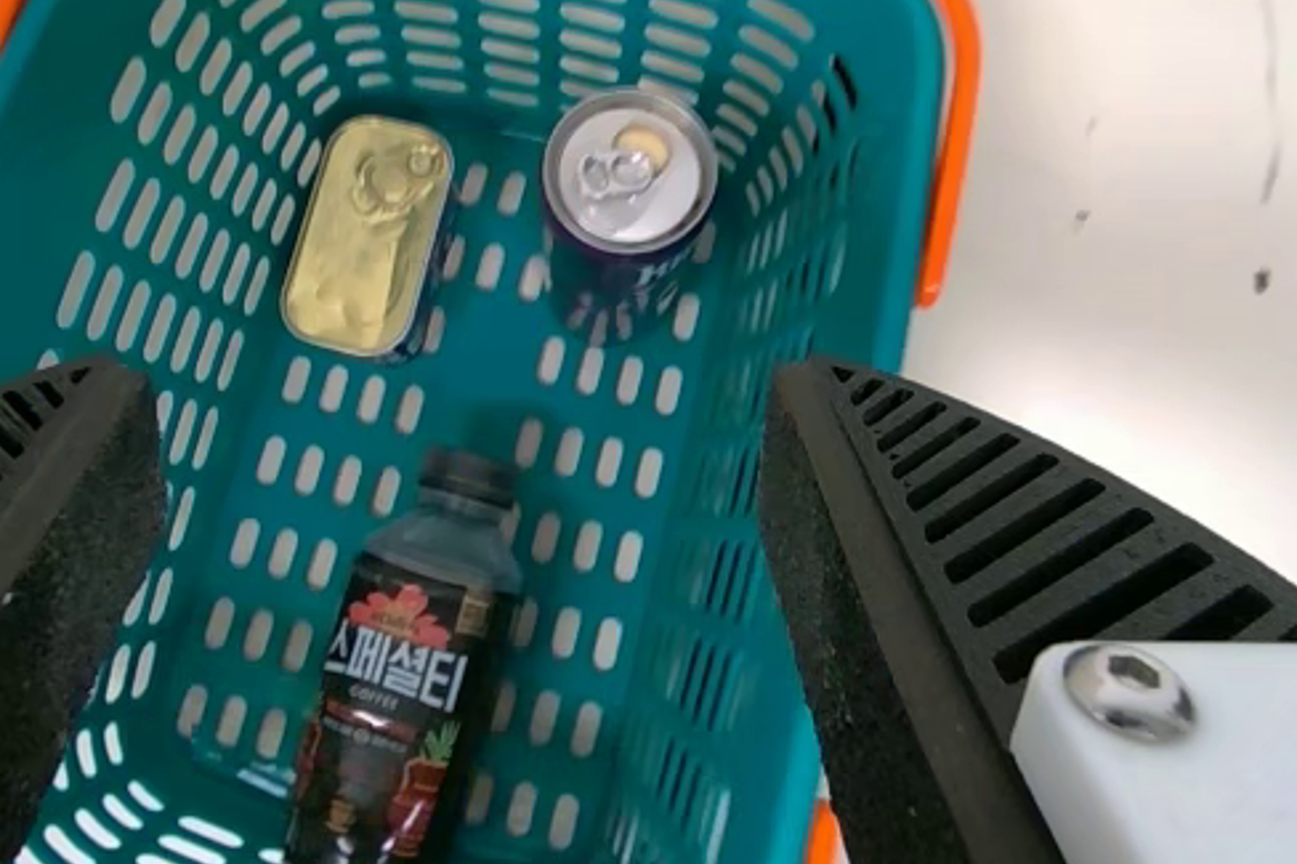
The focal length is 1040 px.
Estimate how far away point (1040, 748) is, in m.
0.065
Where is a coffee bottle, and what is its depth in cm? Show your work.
Position in the image: (399, 697)
Edge pixels: (325, 656), (489, 700)
Size in the image = √((489 − 325)² + (700 − 656)²) = 170 px
True size ≈ 6.3 cm
Depth = focal length × true size / size in the image = 1040 × 6.3 / 170 = 38.5 cm
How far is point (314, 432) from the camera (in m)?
0.467
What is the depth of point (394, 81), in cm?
47.6
